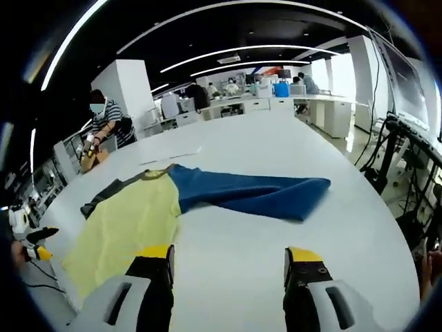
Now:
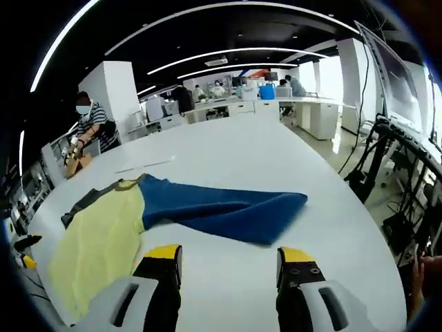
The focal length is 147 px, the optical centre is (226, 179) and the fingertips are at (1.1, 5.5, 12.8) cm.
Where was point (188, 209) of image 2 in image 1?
[223, 193]
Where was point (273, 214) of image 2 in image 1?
[303, 196]
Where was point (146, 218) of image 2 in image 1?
[183, 202]
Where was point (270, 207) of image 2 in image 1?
[299, 190]
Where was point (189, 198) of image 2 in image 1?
[224, 184]
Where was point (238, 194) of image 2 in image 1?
[269, 180]
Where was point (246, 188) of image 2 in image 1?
[275, 175]
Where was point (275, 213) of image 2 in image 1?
[304, 195]
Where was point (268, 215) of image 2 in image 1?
[298, 196]
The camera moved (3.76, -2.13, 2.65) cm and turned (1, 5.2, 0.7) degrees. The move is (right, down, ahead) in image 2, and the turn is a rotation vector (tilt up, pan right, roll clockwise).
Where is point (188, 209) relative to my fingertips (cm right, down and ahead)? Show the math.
Same point in image 1: (223, 193)
Lens distortion: too large to triangulate
Depth ~ 23.7 cm
Right of the camera ~ -6.5 cm
Down from the camera ~ 5.0 cm
From the fingertips = (right, down, depth) - fingertips = (-6.5, 5.0, 23.7) - (1.1, 5.5, 12.8) = (-7.6, -0.5, 10.9) cm
Between the fingers? no
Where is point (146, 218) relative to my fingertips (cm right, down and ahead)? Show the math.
Same point in image 1: (183, 202)
Lens distortion: too large to triangulate
Depth ~ 23.3 cm
Right of the camera ~ -14.6 cm
Down from the camera ~ 7.1 cm
From the fingertips = (right, down, depth) - fingertips = (-14.6, 7.1, 23.3) - (1.1, 5.5, 12.8) = (-15.7, 1.6, 10.5) cm
Between the fingers? no
